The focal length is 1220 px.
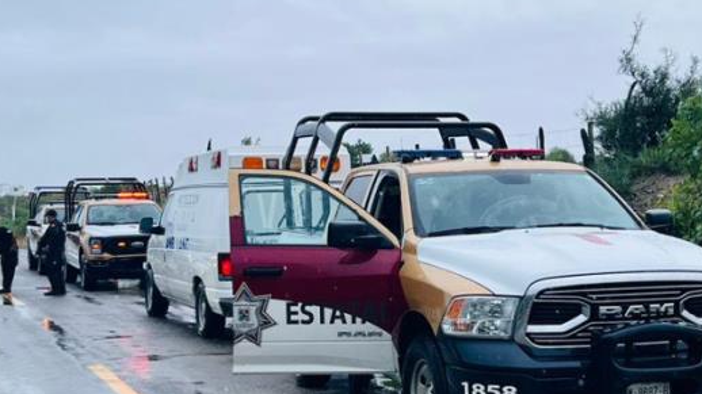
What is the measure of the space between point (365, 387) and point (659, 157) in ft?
45.8

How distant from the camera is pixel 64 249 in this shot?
23.2 metres

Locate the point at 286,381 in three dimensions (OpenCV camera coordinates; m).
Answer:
(-0.59, 1.69, 11.22)

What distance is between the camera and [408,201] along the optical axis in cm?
838

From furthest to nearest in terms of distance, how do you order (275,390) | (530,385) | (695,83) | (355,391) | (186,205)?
(695,83)
(186,205)
(275,390)
(355,391)
(530,385)

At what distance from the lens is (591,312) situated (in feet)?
22.2

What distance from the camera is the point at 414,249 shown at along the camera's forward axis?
26.0ft

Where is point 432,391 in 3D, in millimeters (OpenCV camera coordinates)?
(494, 1176, 7321)

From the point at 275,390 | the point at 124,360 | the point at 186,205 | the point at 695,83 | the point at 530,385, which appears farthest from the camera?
the point at 695,83

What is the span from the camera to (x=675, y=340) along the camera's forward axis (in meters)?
6.74

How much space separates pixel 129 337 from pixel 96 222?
32.5 ft

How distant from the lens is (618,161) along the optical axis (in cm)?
2222

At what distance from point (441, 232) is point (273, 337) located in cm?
138

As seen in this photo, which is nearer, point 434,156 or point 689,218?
point 434,156

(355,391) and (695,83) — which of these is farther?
(695,83)

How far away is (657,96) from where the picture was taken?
23460mm

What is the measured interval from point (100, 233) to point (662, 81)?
1131 cm

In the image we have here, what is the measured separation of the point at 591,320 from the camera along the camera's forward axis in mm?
6772

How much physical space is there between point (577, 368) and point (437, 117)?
4.88 m

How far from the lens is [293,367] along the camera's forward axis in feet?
27.5

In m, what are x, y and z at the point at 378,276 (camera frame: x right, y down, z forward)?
(0.18, 0.53, 8.04)

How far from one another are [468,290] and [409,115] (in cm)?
399

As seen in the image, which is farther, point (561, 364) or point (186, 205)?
point (186, 205)
